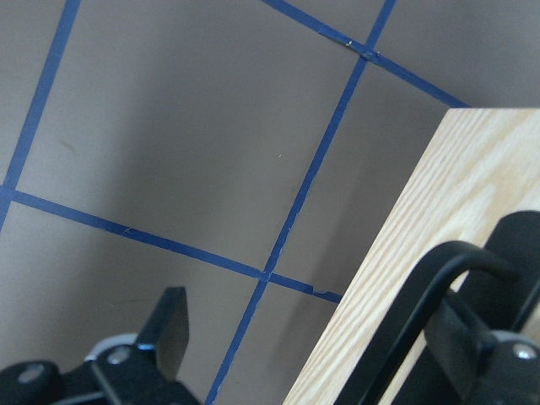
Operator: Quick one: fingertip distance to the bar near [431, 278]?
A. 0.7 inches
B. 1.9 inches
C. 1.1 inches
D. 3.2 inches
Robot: B.
